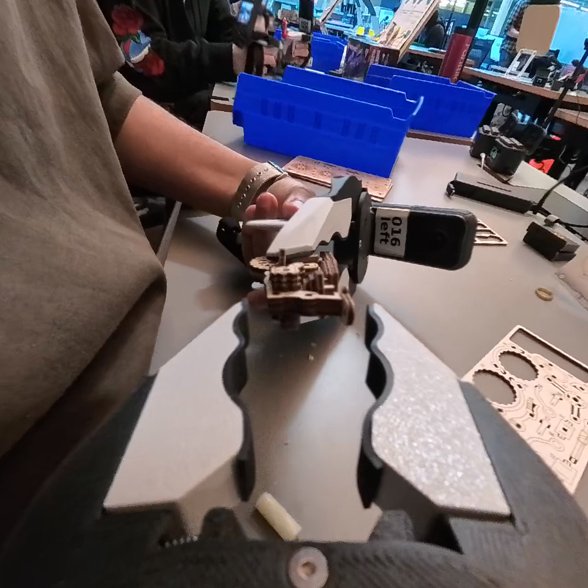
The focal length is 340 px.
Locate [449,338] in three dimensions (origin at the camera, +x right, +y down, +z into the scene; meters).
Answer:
(0.139, 0.040, 0.292)

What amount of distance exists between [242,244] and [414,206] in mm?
143

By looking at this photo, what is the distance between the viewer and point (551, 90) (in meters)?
2.098

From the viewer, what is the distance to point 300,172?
555 millimetres

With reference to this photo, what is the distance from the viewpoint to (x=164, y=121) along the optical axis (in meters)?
0.354

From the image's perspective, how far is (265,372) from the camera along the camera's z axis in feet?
0.780

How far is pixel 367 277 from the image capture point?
1.162 ft

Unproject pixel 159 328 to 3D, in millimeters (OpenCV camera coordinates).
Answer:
(-100, 28, 260)

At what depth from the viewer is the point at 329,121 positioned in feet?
1.877

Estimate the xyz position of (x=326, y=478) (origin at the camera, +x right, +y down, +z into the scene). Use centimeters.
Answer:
(1.9, 10.5, 18.1)

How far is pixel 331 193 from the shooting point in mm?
213

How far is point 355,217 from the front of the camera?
10.15 inches

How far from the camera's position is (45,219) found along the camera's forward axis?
0.552 ft

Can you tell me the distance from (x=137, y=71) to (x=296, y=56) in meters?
0.434

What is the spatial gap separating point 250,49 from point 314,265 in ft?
3.079

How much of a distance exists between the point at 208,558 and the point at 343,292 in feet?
0.384
